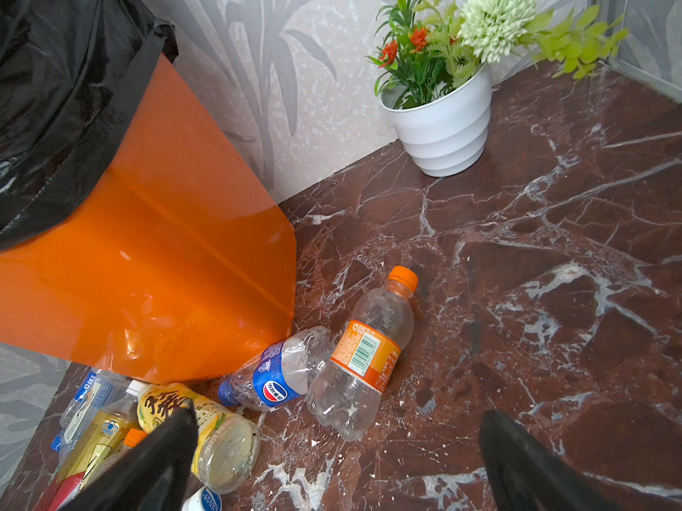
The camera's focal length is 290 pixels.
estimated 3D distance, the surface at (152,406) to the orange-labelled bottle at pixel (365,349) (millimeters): 278
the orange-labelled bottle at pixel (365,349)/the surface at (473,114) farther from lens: surface at (473,114)
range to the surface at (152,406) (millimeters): 340
